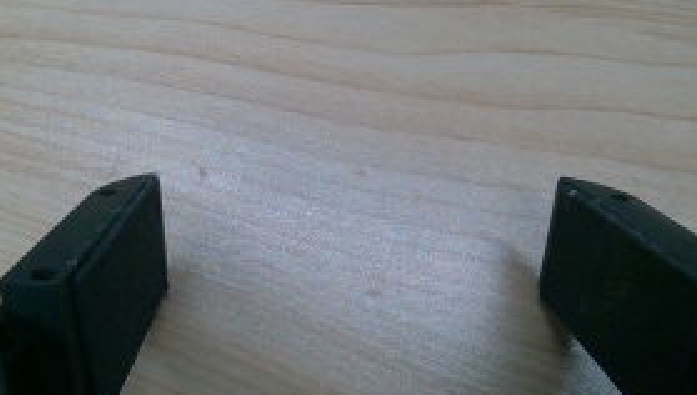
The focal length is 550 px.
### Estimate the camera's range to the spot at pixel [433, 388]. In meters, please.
0.096 m

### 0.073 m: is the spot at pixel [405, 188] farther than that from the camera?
Yes

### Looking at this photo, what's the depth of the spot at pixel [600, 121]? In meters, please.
0.125 m

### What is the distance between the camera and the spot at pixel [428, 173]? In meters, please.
0.116 m

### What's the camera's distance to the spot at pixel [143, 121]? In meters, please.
0.118 m

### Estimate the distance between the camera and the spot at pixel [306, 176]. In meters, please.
0.114 m

